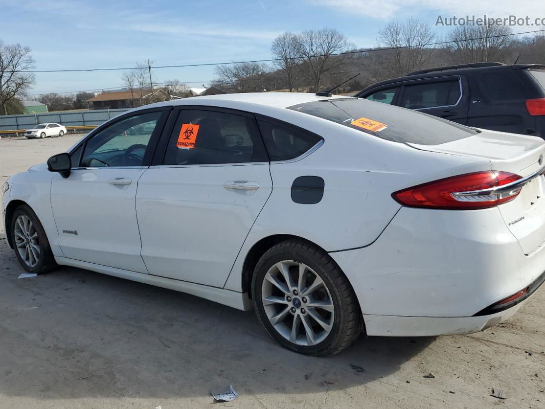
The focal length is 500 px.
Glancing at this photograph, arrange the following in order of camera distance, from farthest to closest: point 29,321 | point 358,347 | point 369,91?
1. point 369,91
2. point 29,321
3. point 358,347

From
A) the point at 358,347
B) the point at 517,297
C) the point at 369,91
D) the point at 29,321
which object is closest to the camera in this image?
the point at 517,297

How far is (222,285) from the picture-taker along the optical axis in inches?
136

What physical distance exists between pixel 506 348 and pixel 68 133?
187 feet

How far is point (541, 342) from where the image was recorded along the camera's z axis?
3153 mm

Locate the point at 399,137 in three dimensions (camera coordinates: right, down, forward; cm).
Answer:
(76, -40, 300)

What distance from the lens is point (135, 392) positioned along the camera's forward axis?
291 cm

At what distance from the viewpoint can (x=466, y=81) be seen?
695cm

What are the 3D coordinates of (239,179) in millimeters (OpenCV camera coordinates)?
(-216, -161, 3278)

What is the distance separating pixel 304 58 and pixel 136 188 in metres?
64.5

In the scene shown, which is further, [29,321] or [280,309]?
[29,321]

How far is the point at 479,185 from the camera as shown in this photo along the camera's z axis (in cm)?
253

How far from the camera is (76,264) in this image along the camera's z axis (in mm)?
4672

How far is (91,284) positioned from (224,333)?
6.17ft

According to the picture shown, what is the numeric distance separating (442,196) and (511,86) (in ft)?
15.6

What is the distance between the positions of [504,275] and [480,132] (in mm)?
1422

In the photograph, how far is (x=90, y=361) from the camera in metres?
3.31

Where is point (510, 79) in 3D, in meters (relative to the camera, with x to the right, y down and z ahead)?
(3.10, -1.62, 6.48)

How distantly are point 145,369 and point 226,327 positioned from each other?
741 millimetres

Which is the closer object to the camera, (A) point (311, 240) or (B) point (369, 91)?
(A) point (311, 240)

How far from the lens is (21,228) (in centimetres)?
524

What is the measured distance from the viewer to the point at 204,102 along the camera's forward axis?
147 inches

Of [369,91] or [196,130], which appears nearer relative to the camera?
[196,130]
